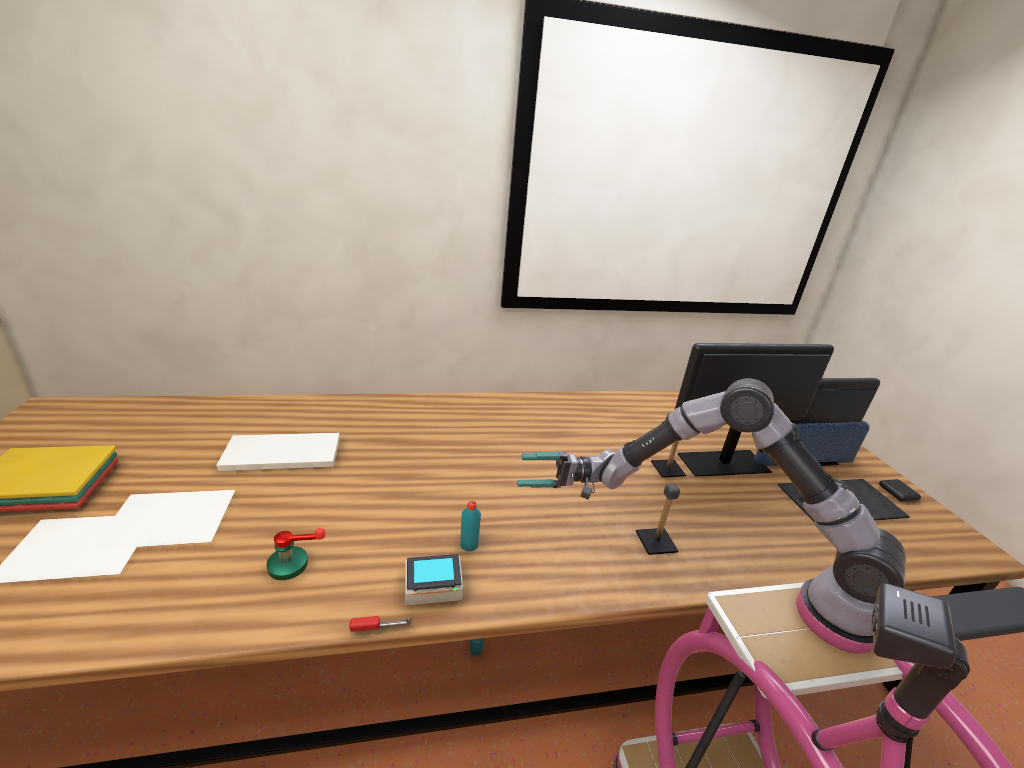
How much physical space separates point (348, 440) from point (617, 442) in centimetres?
115.1

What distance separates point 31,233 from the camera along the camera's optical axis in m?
2.748

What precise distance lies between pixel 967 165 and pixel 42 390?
585.6 cm

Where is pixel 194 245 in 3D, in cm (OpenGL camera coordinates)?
(-188.6, 82.3, -292.3)

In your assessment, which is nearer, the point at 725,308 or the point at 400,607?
the point at 400,607

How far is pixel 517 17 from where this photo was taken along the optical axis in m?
2.673

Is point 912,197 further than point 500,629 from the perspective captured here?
Yes

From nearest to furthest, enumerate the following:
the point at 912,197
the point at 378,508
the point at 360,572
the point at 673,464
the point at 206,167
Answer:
the point at 360,572, the point at 378,508, the point at 673,464, the point at 206,167, the point at 912,197

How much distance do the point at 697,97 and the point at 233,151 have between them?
2701mm

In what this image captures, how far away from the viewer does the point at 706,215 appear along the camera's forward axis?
331.2cm

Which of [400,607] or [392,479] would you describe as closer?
[400,607]

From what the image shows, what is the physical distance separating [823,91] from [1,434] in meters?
4.523

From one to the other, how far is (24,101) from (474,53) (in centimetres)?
229.4

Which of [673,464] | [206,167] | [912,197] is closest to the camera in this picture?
[673,464]

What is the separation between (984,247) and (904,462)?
4.544 feet

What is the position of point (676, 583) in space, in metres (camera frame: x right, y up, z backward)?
(0.508, -0.616, -1.521)

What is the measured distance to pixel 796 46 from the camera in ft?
9.661

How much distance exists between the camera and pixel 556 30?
266.2 cm

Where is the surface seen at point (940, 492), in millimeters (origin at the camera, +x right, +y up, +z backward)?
(2658, -673, -3053)

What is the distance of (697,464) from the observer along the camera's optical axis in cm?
207.2

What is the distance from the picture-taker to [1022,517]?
2643 millimetres

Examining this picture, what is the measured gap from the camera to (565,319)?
3.588m

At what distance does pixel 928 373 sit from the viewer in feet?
10.232
